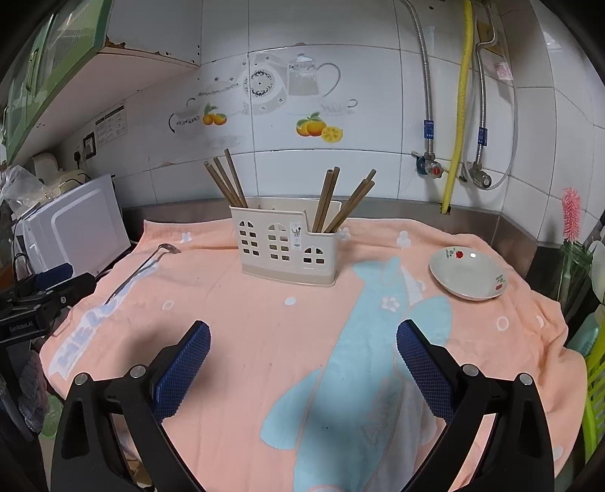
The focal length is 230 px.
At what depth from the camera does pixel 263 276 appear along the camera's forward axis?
0.452m

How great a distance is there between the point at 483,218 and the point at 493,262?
131 millimetres

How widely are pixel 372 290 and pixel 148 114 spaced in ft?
2.327

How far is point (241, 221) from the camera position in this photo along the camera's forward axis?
40.5 cm

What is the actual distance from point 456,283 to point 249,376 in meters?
0.411

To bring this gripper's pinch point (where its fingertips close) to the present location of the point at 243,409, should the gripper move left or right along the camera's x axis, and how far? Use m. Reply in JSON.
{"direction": "left", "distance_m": 0.070}

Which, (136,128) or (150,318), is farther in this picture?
(136,128)

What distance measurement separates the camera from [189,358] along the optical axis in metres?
0.084

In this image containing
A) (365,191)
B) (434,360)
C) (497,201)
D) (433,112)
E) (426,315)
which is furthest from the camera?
(497,201)

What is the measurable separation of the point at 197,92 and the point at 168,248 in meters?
0.397

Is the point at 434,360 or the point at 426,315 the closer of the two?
the point at 434,360

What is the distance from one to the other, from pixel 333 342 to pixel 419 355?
24.4 centimetres

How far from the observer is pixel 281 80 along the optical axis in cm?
39.1

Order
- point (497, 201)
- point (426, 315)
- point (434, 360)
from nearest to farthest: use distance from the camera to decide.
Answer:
1. point (434, 360)
2. point (426, 315)
3. point (497, 201)

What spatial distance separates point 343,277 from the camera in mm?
448

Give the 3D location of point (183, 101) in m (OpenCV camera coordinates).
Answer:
(-0.293, -0.385, 0.425)

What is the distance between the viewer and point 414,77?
341mm

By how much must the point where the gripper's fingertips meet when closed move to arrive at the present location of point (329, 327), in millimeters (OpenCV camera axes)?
(42, 70, 211)

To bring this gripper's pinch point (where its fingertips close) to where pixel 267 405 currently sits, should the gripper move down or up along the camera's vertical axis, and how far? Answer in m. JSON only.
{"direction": "down", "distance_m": 0.139}

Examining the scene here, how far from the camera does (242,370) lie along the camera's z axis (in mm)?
277

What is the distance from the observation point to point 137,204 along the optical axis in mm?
595

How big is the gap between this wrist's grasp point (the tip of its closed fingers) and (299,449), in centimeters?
17.6

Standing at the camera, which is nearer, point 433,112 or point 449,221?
point 433,112

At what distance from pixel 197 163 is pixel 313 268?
39.7cm

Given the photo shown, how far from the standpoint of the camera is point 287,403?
23.7 centimetres

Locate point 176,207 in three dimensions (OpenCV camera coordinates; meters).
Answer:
(-0.341, -0.135, 0.556)

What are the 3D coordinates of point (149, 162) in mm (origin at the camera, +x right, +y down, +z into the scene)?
(-434, -271, 518)
